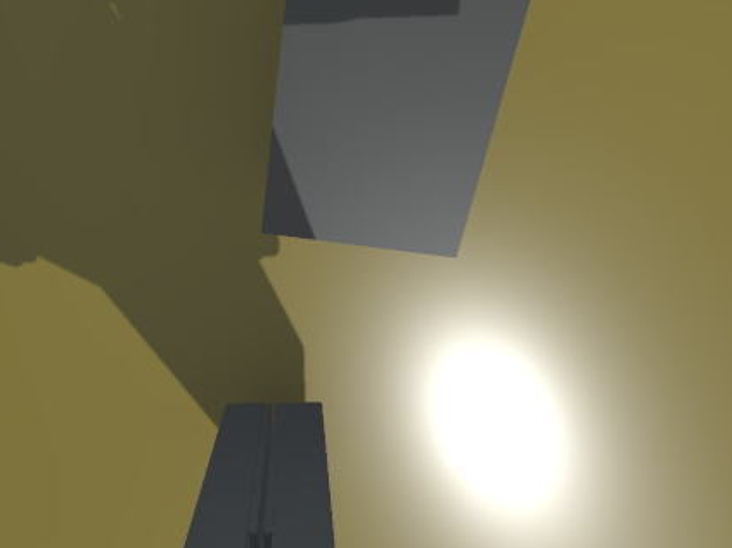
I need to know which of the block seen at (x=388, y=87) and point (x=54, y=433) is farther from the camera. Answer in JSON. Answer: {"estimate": "point (x=54, y=433)"}
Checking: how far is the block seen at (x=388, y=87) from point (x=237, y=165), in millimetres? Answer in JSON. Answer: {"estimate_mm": 37}
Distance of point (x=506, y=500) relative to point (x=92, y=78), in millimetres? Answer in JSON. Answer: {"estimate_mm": 127}
